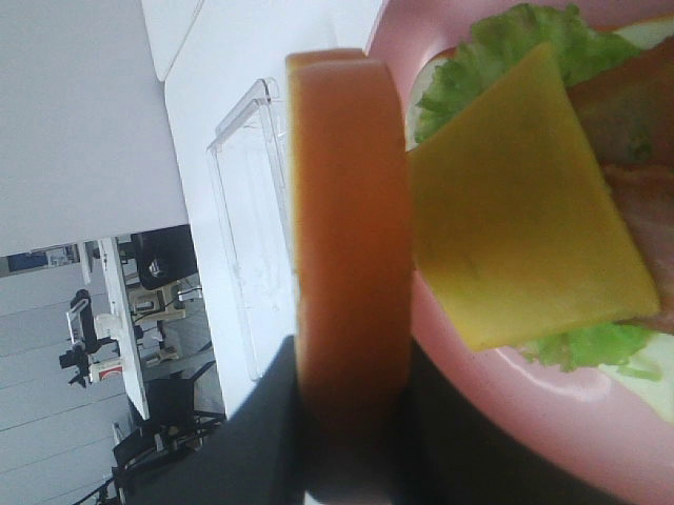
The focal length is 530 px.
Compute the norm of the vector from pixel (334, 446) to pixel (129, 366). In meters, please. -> I get 2.769 m.
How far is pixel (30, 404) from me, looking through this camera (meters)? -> It's 4.036 m away.
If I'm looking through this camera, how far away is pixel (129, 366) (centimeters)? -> It's roughly 259.1 cm from the lens.
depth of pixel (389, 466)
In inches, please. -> Close to 3.7 in.
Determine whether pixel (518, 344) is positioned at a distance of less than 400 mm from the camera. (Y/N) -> Y
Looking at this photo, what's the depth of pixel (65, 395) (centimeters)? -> It's 415.1 cm away.
